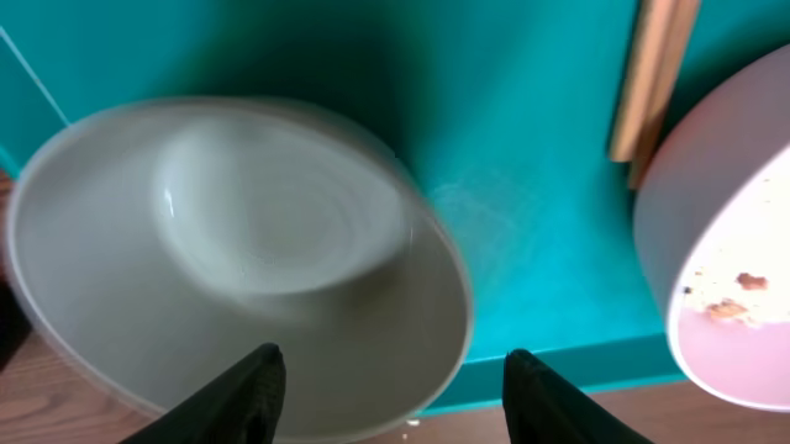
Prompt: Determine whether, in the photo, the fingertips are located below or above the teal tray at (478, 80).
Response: below

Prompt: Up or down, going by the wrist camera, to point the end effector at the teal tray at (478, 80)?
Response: up

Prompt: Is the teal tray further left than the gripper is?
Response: no

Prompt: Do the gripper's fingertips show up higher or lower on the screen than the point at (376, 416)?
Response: higher

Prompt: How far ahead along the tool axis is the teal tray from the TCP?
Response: about 57 mm

